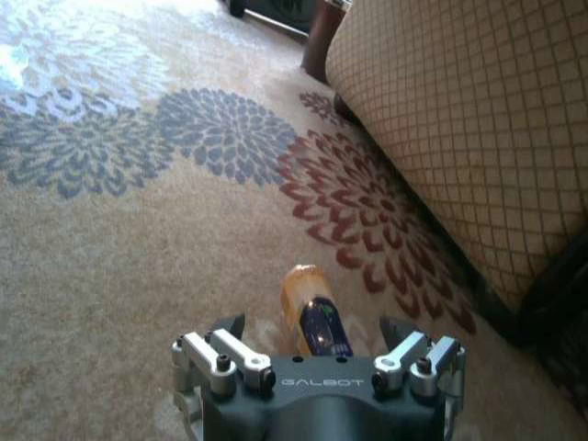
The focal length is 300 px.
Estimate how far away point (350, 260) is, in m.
0.535
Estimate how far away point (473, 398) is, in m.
0.421
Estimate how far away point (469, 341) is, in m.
0.500
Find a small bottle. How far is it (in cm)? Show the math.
Location: (310, 314)
Endpoints: (288, 323), (335, 307)
Span in pixels = √((335 − 288)² + (323 − 307)²) = 50 px
True span ≈ 6.1 cm
Distance = focal length × true span ÷ span in pixels = 300 × 6.1 ÷ 50 = 36.6 cm
